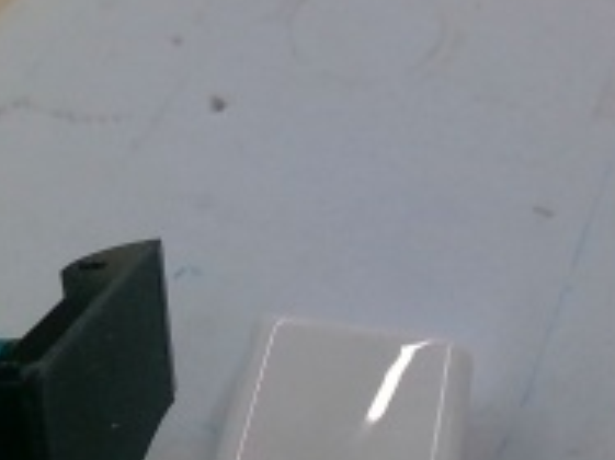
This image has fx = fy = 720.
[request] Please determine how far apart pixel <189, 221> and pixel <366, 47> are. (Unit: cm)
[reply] 8.1 cm.
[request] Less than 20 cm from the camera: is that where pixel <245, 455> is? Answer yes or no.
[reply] Yes.
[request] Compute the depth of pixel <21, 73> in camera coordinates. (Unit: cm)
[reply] 23.9 cm.
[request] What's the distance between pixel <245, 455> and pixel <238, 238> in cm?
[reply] 7.2 cm.
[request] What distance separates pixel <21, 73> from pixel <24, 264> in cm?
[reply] 7.4 cm.
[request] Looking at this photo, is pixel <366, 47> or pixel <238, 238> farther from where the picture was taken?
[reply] Pixel <366, 47>.
